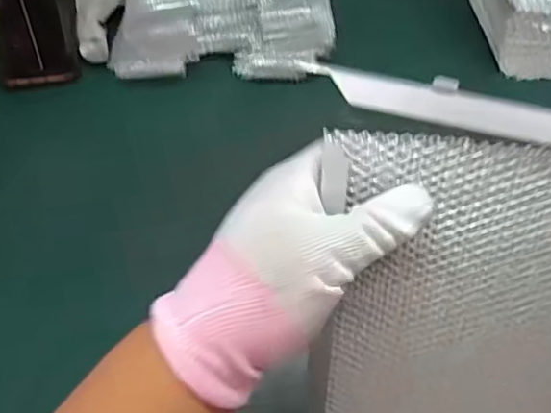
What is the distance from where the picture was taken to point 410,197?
256 millimetres

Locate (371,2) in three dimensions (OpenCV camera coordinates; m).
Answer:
(0.195, -0.409, 1.191)

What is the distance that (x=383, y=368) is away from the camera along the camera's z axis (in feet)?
1.055

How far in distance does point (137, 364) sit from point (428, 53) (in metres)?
1.071

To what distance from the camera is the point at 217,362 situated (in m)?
0.246

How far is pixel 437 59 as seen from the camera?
3.911 ft

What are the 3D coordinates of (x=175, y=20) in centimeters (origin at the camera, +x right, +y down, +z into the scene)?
(-9.8, -18.4, 59.4)

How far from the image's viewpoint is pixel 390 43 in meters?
1.204

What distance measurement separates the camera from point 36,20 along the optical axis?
2.561 ft

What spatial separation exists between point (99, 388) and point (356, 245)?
128 millimetres

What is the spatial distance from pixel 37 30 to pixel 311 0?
0.400 m

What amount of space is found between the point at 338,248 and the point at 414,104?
0.068m

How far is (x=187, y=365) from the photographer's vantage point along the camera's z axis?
243 millimetres

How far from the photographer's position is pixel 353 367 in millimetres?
322

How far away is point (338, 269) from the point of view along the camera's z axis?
243mm

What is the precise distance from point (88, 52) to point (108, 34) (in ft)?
0.112

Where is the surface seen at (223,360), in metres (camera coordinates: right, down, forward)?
(-0.021, 0.064, 0.246)

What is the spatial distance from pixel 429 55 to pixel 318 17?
660 millimetres
